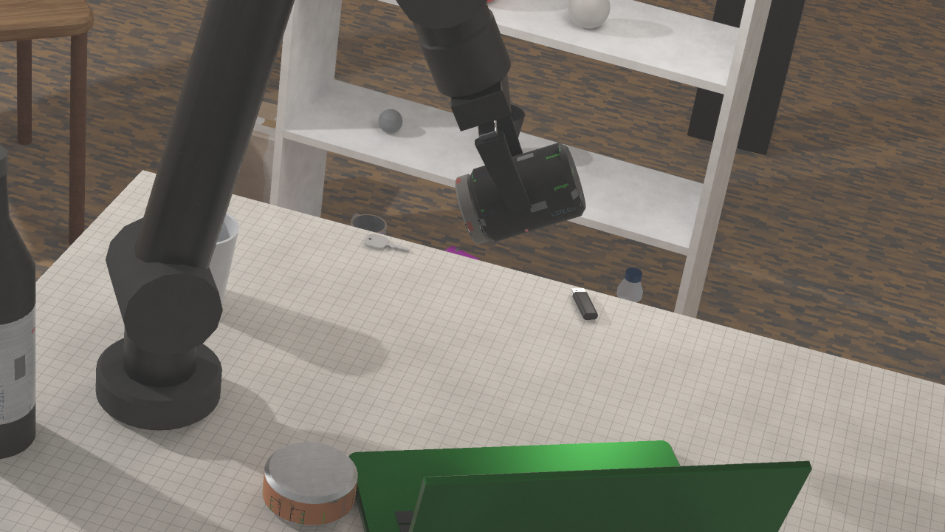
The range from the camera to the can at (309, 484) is 1.63m.
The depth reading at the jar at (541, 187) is 1.73m.
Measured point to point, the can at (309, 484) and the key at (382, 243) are 0.47m apart.
